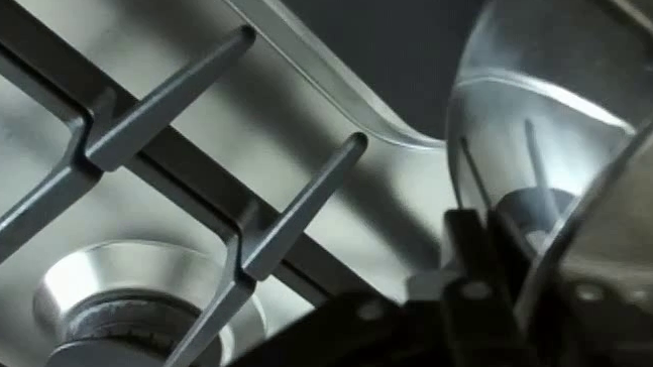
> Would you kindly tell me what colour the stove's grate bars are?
The grate bars are dark grey.
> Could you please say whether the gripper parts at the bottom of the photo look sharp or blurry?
They look dark and somewhat blurry.
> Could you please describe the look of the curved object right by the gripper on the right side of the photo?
Shiny, silvery and reflective
> please estimate depth for the grate located at (172,100)
25.3 centimeters.
